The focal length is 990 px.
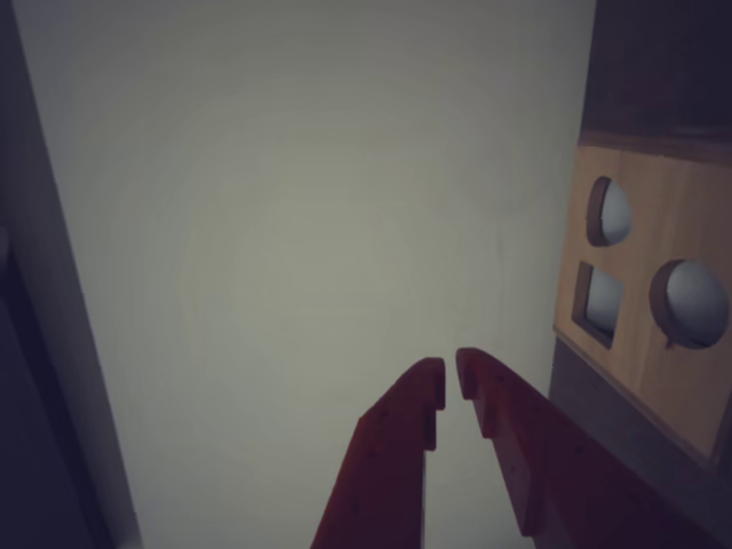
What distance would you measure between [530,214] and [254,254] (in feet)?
0.60

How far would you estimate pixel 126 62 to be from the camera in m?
0.57

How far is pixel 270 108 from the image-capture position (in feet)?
1.94

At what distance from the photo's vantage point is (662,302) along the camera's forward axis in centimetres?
52.0

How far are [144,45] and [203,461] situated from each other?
31.6cm

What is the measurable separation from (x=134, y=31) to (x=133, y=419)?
0.28 metres

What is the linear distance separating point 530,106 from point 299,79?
14.4cm

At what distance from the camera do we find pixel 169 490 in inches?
29.06

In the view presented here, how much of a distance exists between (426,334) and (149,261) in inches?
7.74

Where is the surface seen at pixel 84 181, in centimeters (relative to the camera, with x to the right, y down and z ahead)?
(-17.4, -4.9, 60.8)

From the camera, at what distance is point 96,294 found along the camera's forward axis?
2.133ft

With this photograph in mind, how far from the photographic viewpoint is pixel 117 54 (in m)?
0.57

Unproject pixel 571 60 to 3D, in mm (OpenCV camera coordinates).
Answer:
(123, -122, 600)

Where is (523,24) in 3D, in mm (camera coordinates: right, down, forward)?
(91, -140, 584)

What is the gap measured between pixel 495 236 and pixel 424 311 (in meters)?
0.07

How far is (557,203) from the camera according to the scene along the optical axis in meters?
0.65

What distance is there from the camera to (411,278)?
66.7cm

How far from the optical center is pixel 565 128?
24.54 inches
